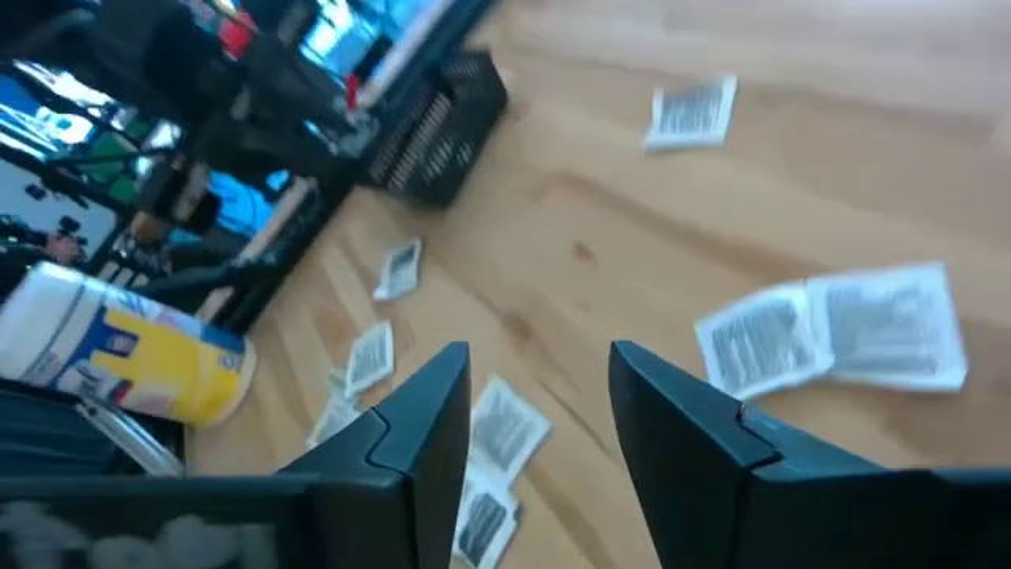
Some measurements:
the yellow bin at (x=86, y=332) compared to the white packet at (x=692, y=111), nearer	The white packet
